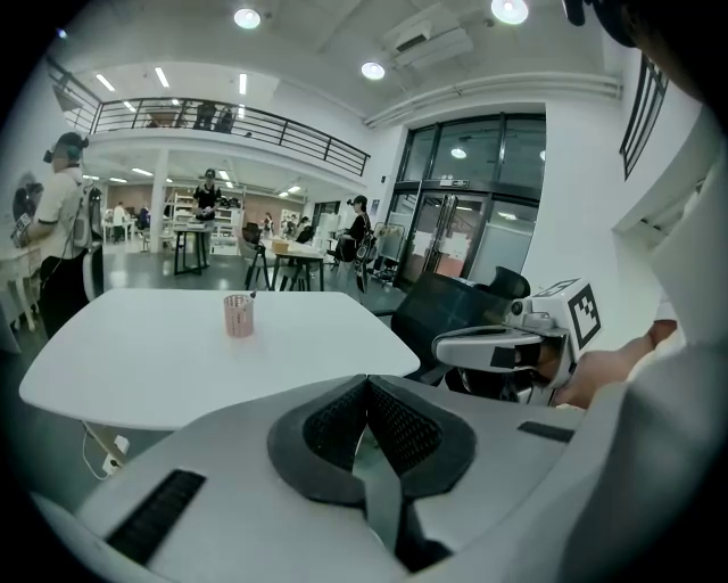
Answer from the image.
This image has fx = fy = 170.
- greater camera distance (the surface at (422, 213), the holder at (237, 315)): the surface at (422, 213)
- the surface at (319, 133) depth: 12ft
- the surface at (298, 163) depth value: 12ft
